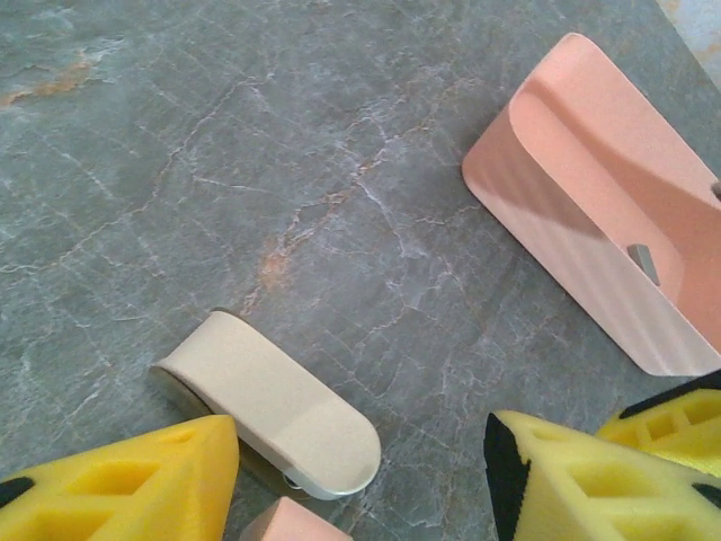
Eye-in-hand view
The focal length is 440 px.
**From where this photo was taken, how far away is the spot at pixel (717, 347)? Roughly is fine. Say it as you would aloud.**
Twenty-six centimetres

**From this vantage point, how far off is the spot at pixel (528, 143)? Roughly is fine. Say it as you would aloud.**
Twenty-seven centimetres

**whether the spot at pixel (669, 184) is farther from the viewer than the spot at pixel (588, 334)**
Yes

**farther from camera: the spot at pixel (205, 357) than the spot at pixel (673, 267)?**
No

